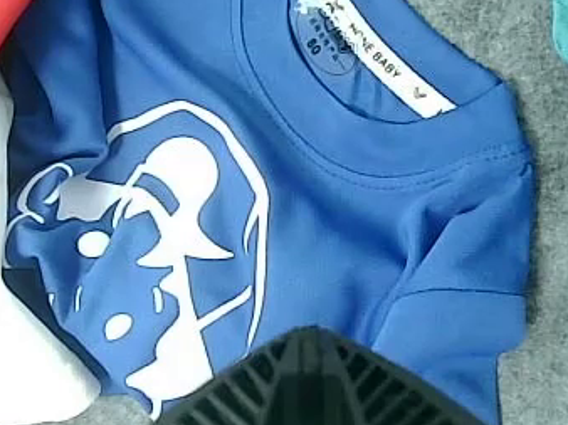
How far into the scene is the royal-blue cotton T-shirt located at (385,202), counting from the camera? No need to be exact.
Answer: 274 mm
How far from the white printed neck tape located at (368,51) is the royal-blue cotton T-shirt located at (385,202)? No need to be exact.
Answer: 56 mm
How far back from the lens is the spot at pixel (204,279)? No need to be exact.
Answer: 278 mm
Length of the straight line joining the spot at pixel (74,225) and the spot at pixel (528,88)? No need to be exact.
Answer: 177 mm
